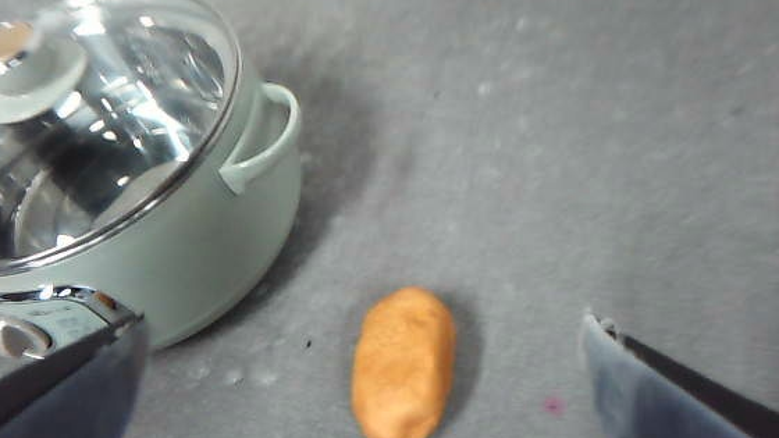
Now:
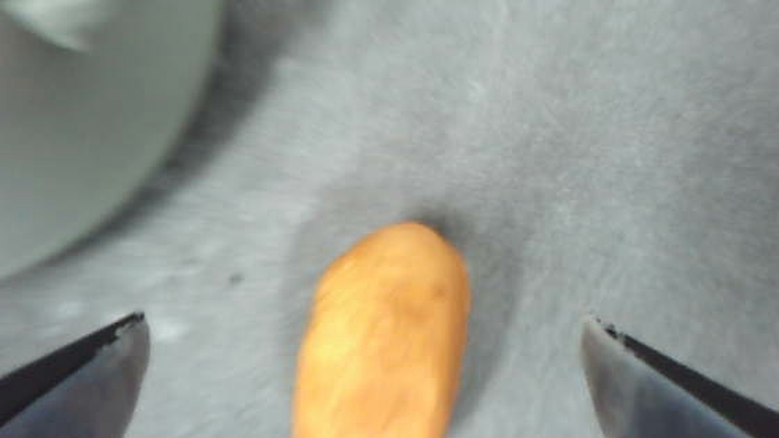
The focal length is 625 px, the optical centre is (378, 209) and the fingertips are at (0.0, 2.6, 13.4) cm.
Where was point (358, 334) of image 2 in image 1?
[386, 335]
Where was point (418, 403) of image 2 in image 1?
[423, 369]
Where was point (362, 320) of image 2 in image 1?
[388, 327]
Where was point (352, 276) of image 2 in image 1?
[381, 309]
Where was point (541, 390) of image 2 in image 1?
[505, 391]
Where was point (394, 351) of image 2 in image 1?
[407, 340]
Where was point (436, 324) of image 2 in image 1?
[431, 328]
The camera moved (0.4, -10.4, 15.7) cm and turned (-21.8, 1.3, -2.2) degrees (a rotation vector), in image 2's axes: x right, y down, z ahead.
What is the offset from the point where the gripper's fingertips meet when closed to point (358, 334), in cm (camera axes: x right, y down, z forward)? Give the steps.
Match in image 1: (386, 335)
Lens distortion: small
With the camera's turn undone = (386, 335) rotated by (21.8, -1.3, 2.2) degrees = (371, 94)
Parallax in y = 94 − 334 = -240 px
Pixels from centre = 94 − 209 = -115 px
Depth = (focal length × move down − pixels from centre × move ahead) ÷ parallax = (625 × (-10.4) − (-115) × 15.7) ÷ (-240) = (-6500 − (-1805.5)) ÷ (-240) = -4694.5 ÷ (-240) = 19.6 cm
Right of the camera = (x − centre x) × depth ÷ focal length = (358 − 378) × 19.6 ÷ 625 = -0.6 cm
Down from the camera = (y − centre y) × depth ÷ focal length = (334 − 209) × 19.6 ÷ 625 = 3.9 cm
Offset = (right, down, depth) − fingertips = (-0.6, 3.9, 19.6) − (0.0, 2.6, 13.4) = (-0.6, 1.3, 6.2) cm
If I closed now, would that point be between the fingertips? no
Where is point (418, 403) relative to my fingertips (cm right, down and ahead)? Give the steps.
Match in image 1: (423, 369)
Lens distortion: small
With the camera's turn undone = (423, 369) rotated by (21.8, -1.3, 2.2) degrees = (406, 129)
Parallax in y = 129 − 403 = -274 px
Pixels from centre = 129 − 209 = -80 px
Depth = (focal length × move down − pixels from centre × move ahead) ÷ parallax = (625 × (-10.4) − (-80) × 15.7) ÷ (-274) = (-6500 − (-1256)) ÷ (-274) = -5244 ÷ (-274) = 19.1 cm
Right of the camera = (x − centre x) × depth ÷ focal length = (418 − 378) × 19.1 ÷ 625 = 1.2 cm
Down from the camera = (y − centre y) × depth ÷ focal length = (403 − 209) × 19.1 ÷ 625 = 5.9 cm
Offset = (right, down, depth) − fingertips = (1.2, 5.9, 19.1) − (0.0, 2.6, 13.4) = (1.2, 3.3, 5.7) cm
If I closed now, would that point be between the fingertips? no
